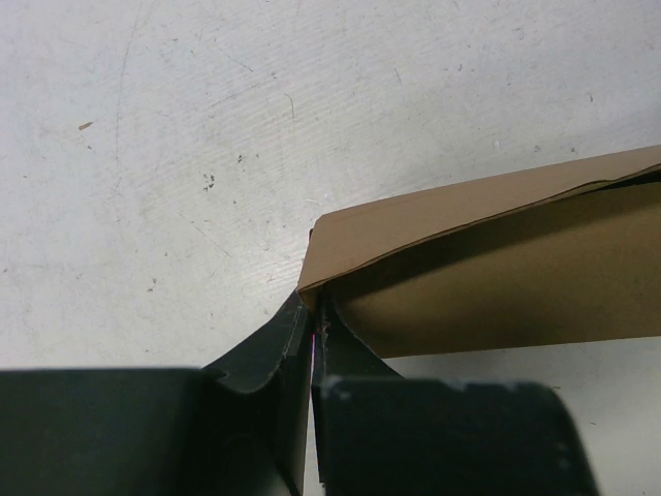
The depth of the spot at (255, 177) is 25.9cm.
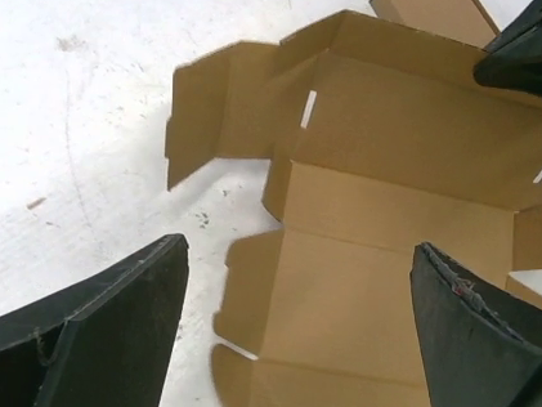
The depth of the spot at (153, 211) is 36.4cm.
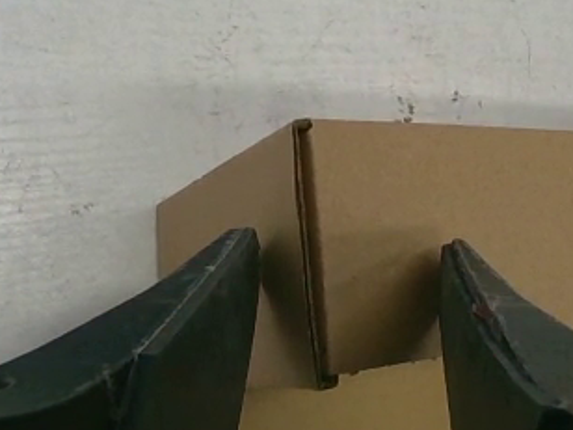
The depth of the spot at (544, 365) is 8.0cm.
